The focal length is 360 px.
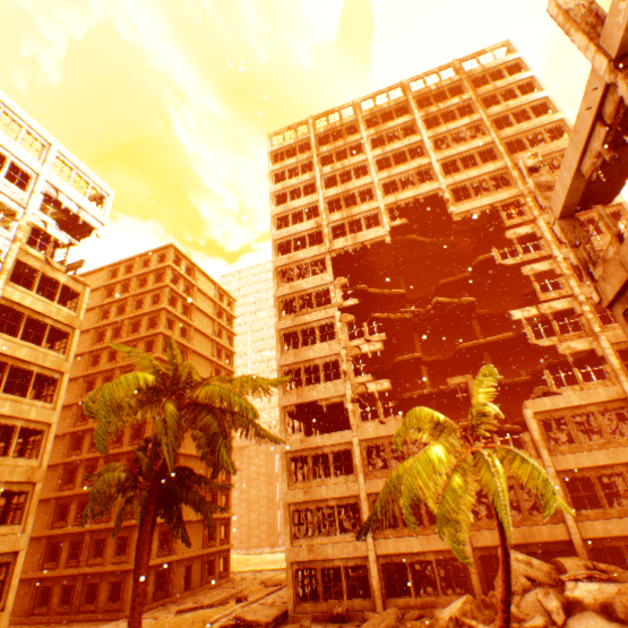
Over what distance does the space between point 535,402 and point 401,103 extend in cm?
2954

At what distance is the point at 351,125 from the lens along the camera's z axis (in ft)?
118

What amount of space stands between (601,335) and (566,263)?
17.0ft

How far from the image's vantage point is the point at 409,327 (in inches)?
1221

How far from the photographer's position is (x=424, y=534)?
19.6 m

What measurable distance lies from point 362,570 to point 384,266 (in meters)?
26.4

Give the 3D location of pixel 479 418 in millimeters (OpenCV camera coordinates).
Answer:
(5492, 3436, 12002)

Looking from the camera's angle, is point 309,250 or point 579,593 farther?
point 309,250

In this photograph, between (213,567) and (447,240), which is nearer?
(447,240)

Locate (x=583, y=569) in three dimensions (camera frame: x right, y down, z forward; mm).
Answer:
(11743, 11113, 15799)

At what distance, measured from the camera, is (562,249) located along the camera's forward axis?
23446mm

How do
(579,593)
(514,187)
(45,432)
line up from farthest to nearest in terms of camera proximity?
(514,187)
(45,432)
(579,593)

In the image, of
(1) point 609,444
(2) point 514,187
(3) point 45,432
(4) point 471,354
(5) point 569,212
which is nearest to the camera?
(5) point 569,212

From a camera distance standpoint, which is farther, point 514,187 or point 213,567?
point 213,567

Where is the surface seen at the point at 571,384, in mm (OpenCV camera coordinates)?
(20516, 5532, 28638)

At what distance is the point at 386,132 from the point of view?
33.8 meters

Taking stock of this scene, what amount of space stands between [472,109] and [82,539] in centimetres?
5115

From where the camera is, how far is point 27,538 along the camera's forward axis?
59.6ft

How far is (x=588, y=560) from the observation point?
52.5ft

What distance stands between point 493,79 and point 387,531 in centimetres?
3912

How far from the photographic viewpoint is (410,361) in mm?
29761

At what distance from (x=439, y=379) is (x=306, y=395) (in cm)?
1587

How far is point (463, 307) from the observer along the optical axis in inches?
1125
